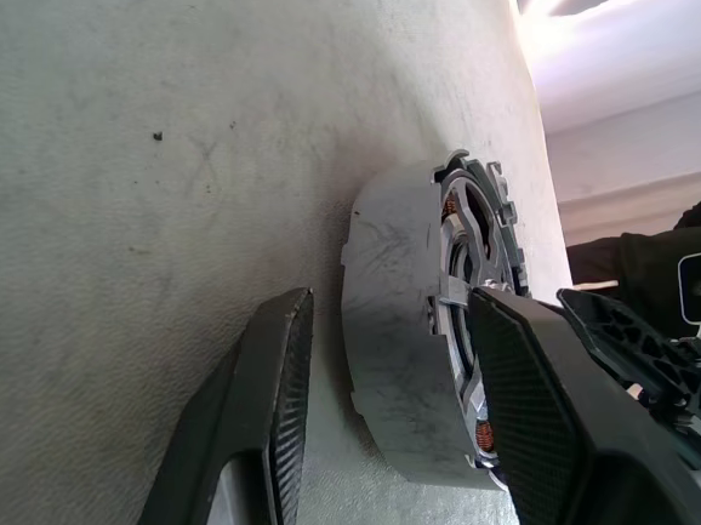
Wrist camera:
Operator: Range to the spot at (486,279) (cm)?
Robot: 17.9 cm, roughly.
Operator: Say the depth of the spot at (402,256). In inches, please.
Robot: Roughly 4.6 in.
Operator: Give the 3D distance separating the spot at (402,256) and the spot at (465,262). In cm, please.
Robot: The distance is about 5.0 cm.
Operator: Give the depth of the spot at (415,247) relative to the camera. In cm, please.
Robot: Roughly 11.6 cm from the viewpoint.
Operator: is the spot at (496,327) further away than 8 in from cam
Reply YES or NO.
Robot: NO.
